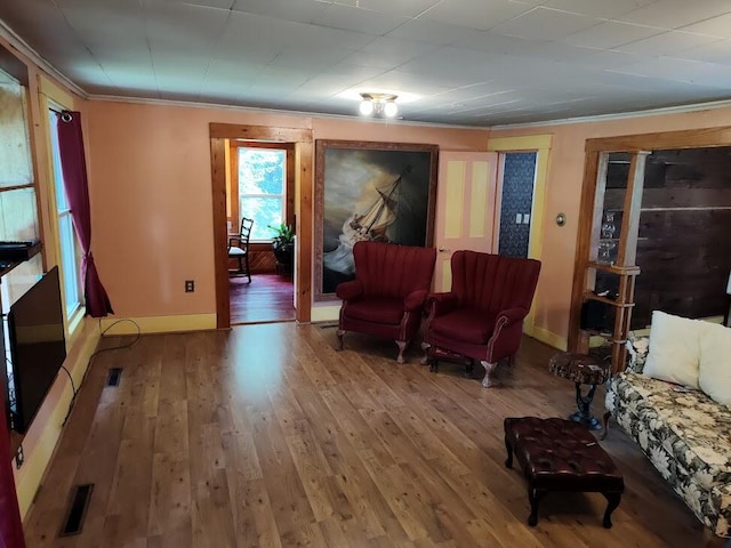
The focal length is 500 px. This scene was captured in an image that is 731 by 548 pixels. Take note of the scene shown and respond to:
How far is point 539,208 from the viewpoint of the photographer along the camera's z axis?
5.19 meters

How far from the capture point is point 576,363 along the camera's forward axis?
3.25 meters

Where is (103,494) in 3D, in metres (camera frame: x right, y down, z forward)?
(-1.34, 1.13, 2.55)

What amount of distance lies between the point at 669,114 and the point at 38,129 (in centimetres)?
435

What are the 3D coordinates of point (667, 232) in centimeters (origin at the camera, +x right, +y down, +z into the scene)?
(316, -44, 522)

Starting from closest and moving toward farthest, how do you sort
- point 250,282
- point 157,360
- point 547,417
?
point 547,417
point 157,360
point 250,282

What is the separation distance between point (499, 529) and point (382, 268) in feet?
9.76

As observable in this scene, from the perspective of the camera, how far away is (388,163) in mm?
5512

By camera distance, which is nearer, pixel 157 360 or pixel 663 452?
pixel 663 452

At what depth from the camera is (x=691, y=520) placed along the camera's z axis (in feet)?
8.28

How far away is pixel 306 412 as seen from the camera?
3490 millimetres

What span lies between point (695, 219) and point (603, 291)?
1577 millimetres

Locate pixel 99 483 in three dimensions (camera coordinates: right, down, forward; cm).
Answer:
(-140, 111, 264)

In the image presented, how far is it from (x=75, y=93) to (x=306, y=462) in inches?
136

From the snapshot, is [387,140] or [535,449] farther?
[387,140]

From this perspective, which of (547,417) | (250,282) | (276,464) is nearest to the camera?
(276,464)

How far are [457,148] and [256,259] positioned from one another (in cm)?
383

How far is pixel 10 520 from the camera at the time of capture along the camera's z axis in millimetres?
1660

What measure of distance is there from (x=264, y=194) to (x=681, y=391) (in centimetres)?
652

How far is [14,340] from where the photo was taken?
76.6 inches

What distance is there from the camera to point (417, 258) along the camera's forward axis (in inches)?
193

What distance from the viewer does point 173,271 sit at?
196 inches

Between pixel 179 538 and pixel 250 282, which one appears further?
pixel 250 282
